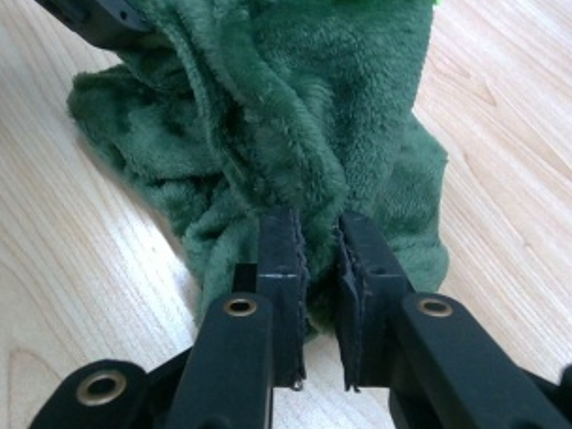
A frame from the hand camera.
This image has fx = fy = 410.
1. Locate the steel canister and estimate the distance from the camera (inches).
I can't tell, because I don't see any steel canister.
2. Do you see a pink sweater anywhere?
Nope.
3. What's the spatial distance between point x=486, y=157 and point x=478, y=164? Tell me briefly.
Approximately 0.4 inches.
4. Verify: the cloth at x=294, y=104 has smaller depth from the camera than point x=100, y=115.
Yep.
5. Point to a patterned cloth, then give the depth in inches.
The camera can't see the patterned cloth from here.
